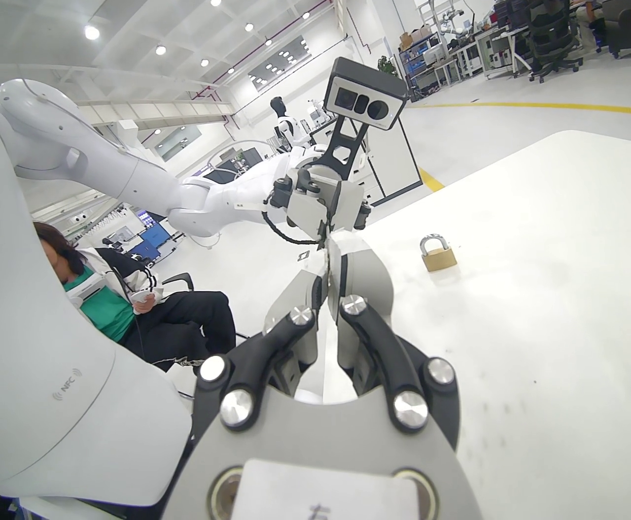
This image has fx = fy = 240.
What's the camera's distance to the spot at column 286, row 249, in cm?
257 cm
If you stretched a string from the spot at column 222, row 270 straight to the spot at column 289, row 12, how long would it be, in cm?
571 cm
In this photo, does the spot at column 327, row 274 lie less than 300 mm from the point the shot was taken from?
Yes
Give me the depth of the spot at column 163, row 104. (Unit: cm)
466 cm
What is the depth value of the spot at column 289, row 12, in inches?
187 in
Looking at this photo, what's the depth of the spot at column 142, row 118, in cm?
417 cm
